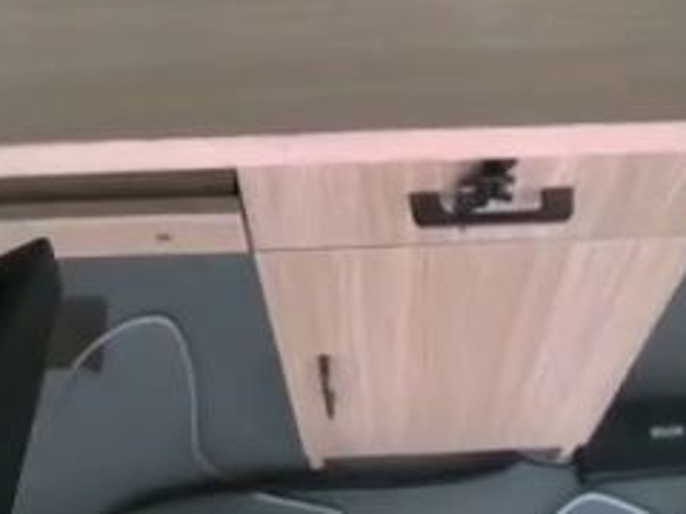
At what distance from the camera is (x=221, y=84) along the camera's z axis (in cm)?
51.4

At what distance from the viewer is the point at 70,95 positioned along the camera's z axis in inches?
20.12

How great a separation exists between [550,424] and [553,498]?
0.201 m

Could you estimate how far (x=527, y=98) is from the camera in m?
0.513

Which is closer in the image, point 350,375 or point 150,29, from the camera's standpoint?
point 150,29

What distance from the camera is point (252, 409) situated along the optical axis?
1145 millimetres

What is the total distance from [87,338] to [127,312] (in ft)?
0.199

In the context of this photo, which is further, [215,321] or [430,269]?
[215,321]

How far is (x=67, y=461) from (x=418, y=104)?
0.796 metres

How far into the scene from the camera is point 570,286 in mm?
702

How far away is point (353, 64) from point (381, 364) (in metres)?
0.352

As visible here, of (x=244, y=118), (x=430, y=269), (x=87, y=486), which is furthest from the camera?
(x=87, y=486)

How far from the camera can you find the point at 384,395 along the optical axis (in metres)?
0.872

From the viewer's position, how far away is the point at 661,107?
0.508 metres

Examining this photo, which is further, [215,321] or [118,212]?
[215,321]

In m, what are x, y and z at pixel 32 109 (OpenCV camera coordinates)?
(-0.165, -0.078, 0.507)

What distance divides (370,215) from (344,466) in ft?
1.985

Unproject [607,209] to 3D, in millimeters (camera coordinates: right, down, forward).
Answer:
(171, -30, 604)

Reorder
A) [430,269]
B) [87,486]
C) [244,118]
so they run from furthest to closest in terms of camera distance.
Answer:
[87,486], [430,269], [244,118]

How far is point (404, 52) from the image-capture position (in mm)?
526

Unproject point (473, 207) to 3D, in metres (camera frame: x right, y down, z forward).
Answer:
(0.081, -0.030, 0.576)

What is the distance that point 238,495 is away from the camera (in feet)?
3.685

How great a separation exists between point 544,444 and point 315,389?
1.038 ft
